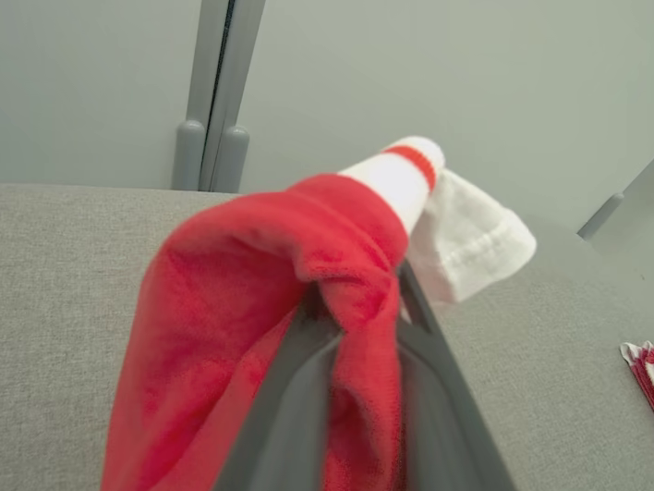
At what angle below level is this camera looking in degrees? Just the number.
39
